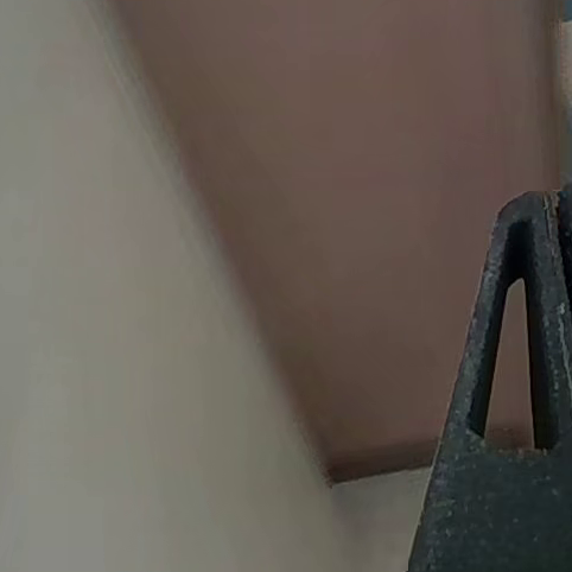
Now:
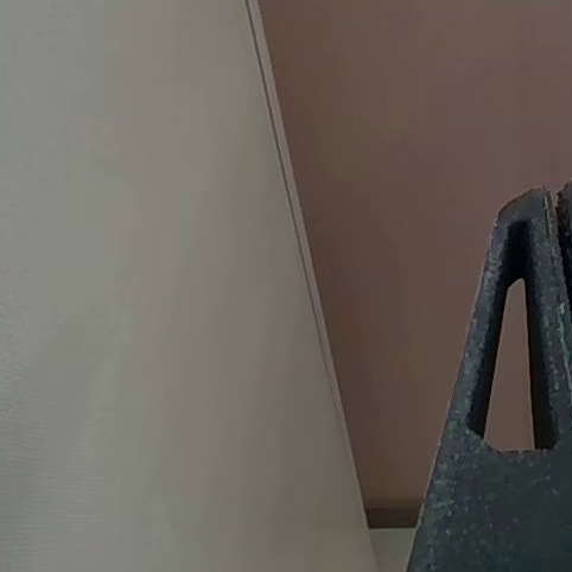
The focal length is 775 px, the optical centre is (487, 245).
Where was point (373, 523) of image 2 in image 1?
[331, 480]
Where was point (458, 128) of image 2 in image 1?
[355, 84]
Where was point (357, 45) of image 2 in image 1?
[230, 12]
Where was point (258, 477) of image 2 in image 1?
[202, 492]
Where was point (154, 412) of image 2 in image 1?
[70, 484]
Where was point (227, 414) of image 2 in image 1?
[155, 447]
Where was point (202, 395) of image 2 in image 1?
[122, 442]
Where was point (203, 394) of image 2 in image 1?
[123, 439]
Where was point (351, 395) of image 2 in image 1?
[293, 359]
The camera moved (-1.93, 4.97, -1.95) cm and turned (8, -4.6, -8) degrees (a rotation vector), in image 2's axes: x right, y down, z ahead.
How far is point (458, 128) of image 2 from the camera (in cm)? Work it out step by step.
In image 1: (355, 84)
Lens distortion: small
With the camera's turn undone = (355, 84) rotated by (-8, 4.6, 8) degrees = (436, 183)
Disparity in y = 183 - 128 = 55 px
Pixels from centre = 183 - 245 = -62 px
Depth = (focal length × move down - pixels from centre × move ahead) / disparity = (775 × 4.97 - (-62) × (-1.95)) / 55 = (3851.75 - 120.9) / 55 = 3730.85 / 55 = 67.8 cm
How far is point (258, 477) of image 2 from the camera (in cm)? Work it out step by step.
In image 1: (202, 492)
Lens distortion: small
With the camera's turn undone = (202, 492) rotated by (-8, 4.6, 8) degrees = (218, 568)
Disparity in y = 568 - 477 = 91 px
Pixels from centre = 568 - 245 = 323 px
Depth = (focal length × move down - pixels from centre × move ahead) / disparity = (775 × 4.97 - 323 × (-1.95)) / 91 = (3851.75 - (-629.85)) / 91 = 4481.6 / 91 = 49.2 cm
